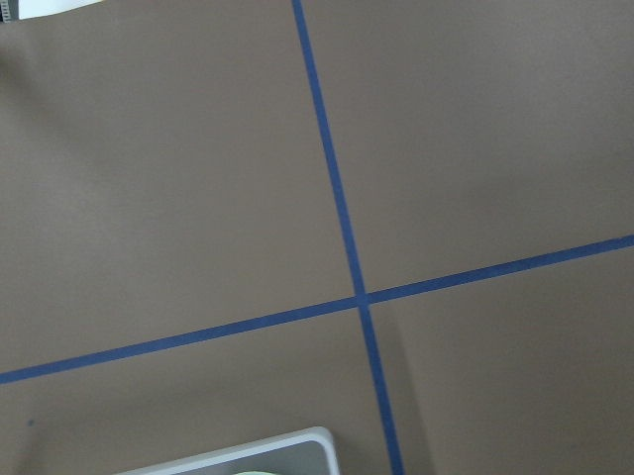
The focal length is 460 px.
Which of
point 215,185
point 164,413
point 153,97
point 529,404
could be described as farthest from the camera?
point 153,97

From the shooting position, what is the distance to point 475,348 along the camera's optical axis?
15.66 inches

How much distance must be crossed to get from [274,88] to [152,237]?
7.70 inches

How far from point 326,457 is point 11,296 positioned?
33.9 centimetres

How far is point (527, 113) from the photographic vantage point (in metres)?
0.444

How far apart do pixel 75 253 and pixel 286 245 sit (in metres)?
0.210

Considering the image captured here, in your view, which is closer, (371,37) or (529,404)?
(529,404)

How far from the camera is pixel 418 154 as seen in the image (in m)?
0.445

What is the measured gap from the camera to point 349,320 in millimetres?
414

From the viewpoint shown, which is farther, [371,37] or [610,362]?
[371,37]

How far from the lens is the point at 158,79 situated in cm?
49.3

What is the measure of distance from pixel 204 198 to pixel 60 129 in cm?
18.3

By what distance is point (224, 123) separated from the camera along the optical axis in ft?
1.552

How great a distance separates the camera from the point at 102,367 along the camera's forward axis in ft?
1.395

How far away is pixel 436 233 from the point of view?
42.5 cm

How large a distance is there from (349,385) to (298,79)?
1.004ft

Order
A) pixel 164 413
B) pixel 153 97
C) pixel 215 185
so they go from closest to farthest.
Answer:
pixel 164 413, pixel 215 185, pixel 153 97

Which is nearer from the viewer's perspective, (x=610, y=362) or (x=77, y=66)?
(x=610, y=362)

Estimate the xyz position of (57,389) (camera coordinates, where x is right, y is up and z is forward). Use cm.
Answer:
(-24.0, -13.8, 42.4)

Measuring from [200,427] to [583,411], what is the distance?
32.4cm

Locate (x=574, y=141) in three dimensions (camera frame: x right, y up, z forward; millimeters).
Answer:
(241, 93, 433)

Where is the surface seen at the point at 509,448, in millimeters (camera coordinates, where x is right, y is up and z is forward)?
(157, -171, 376)

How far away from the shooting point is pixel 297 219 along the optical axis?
0.441 meters
